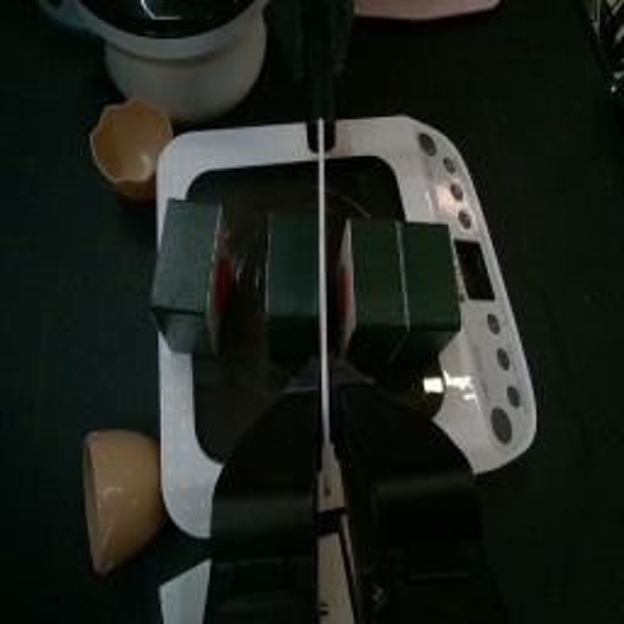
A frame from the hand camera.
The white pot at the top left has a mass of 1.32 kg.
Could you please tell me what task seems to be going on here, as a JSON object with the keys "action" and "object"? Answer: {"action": "cutting or separating with a blade", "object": "dark green blocks"}
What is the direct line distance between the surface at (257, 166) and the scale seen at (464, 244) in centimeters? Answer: It's about 12.0 cm.
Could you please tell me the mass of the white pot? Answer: The white pot has a mass of 1.32 kg.
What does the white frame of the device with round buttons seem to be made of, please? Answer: Plastic, it seems
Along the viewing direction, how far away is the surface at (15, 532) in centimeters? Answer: It's about 17.6 cm away.
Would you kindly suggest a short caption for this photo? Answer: Gripper slicing green blocks beside eggshell halves
